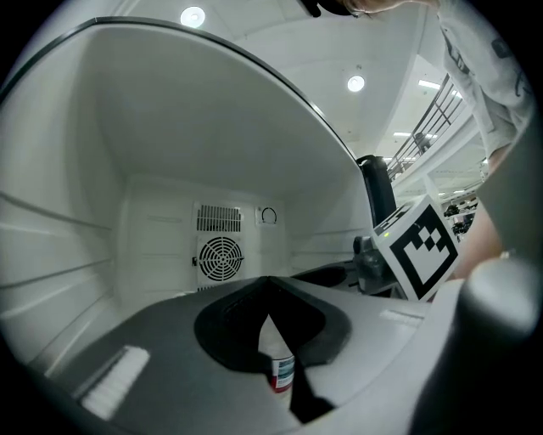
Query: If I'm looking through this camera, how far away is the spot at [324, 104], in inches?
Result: That's 151.4 inches.
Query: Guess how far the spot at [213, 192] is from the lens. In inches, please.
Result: Roughly 9.3 inches from the viewpoint.
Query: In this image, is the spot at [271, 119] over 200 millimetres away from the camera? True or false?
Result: false
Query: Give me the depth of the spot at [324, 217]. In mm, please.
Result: The camera is 259 millimetres from the spot at [324, 217].
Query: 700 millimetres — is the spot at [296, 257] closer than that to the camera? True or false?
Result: true
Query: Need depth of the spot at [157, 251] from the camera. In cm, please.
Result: About 15.9 centimetres.
